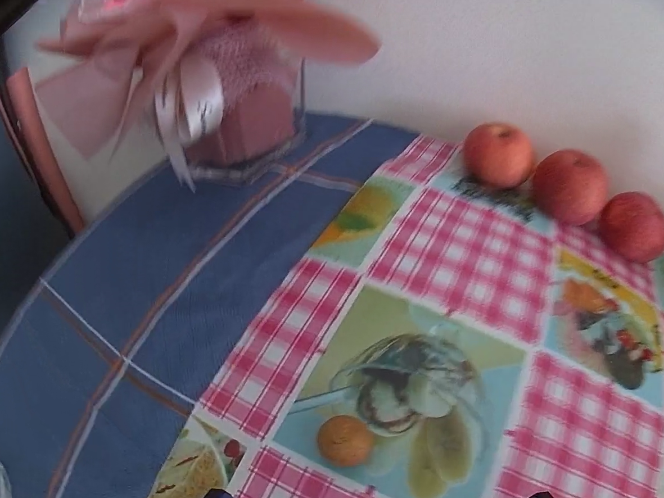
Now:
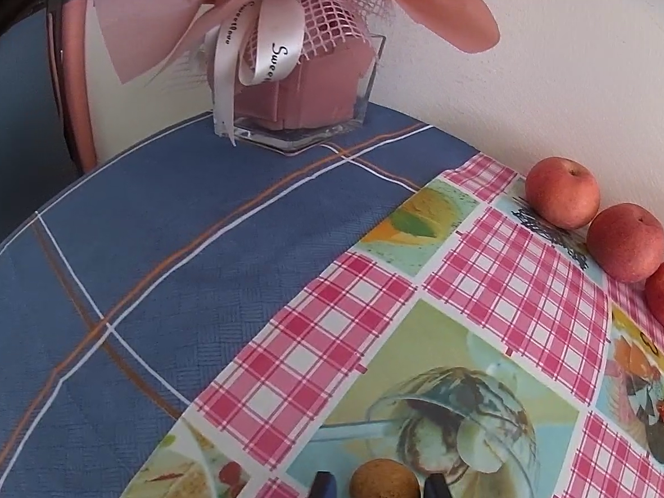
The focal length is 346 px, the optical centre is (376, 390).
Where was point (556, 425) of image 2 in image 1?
[503, 368]
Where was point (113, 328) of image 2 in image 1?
[130, 360]
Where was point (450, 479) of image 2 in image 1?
[404, 426]
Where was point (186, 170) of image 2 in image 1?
[161, 217]
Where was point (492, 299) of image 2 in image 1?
[430, 270]
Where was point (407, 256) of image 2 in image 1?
[352, 250]
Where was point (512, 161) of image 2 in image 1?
[453, 134]
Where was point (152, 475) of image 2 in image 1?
[175, 461]
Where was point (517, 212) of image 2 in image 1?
[456, 184]
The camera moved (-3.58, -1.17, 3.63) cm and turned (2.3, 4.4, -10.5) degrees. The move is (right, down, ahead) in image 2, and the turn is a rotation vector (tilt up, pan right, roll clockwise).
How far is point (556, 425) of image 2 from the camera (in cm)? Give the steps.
Match in image 1: (503, 368)
Lens distortion: too large to triangulate
Depth: about 16.8 cm
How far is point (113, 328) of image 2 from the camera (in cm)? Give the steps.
Match in image 1: (130, 360)
Lens distortion: too large to triangulate
Depth: about 14.1 cm
